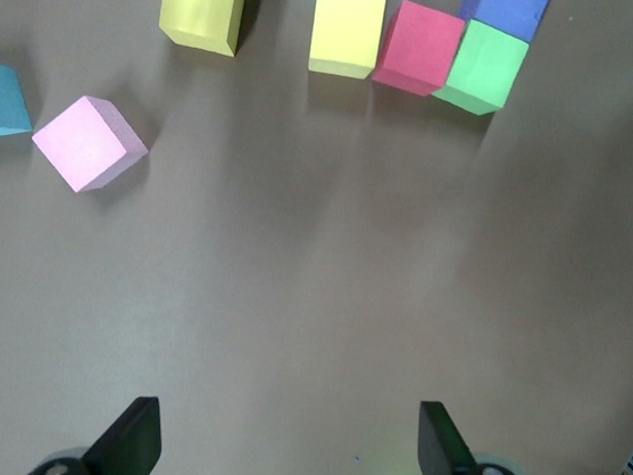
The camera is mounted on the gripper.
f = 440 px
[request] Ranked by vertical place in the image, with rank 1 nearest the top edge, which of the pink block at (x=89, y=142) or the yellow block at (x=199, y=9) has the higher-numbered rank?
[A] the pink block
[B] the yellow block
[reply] A
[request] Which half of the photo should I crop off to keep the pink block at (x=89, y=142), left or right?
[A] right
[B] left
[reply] A
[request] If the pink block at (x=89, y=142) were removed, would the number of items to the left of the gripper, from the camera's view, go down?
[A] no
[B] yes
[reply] B
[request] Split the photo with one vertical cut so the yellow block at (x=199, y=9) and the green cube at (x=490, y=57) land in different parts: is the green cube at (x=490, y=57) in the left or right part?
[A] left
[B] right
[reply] B
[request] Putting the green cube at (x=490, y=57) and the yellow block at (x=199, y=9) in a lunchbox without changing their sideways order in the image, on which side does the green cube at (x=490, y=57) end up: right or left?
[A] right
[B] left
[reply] A
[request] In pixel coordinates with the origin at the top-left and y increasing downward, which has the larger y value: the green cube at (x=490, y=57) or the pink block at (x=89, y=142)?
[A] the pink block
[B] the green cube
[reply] A
